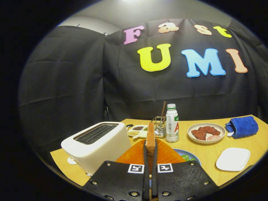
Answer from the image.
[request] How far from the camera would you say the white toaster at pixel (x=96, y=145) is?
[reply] 0.168 m
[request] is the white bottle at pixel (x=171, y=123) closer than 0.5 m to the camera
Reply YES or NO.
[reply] YES
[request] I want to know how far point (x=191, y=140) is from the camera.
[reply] 0.341 m
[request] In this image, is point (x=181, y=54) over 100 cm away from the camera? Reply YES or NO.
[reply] NO
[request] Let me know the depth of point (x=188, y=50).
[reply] 0.583 m
